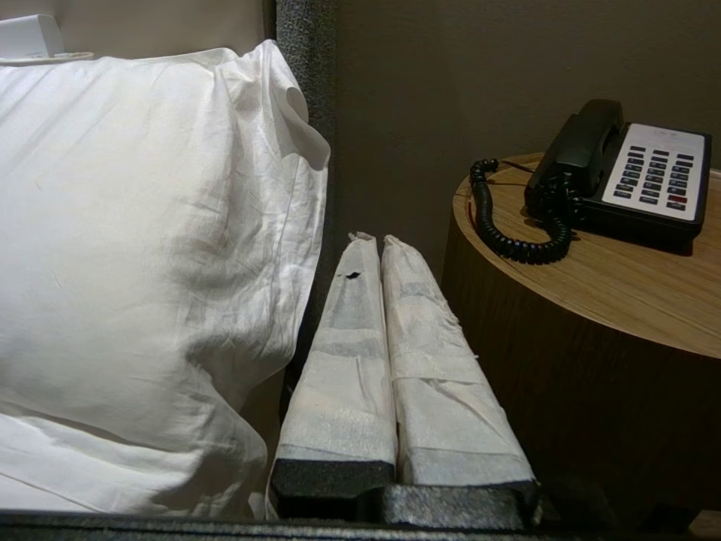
1. For this photo, is the pillow at (77, 248) or the handset at (576, 143) closer to the camera?
a) the pillow
b) the handset
a) the pillow
2. Which one is more in the foreground, point (288, 321) or point (616, 131)?
a) point (288, 321)
b) point (616, 131)
a) point (288, 321)
3. Give the depth of point (223, 113) relative to the camera.
a) 19.4 centimetres
b) 9.0 centimetres
c) 41.8 centimetres
c) 41.8 centimetres
4. Determine whether point (638, 249) or point (35, 334) is closer to the camera.
a) point (35, 334)
b) point (638, 249)
a) point (35, 334)
5. If I'm looking through this camera, how far away is point (716, 463)?
a) 219.9 centimetres
b) 37.4 centimetres
c) 67.5 centimetres
d) 121.8 centimetres
b) 37.4 centimetres
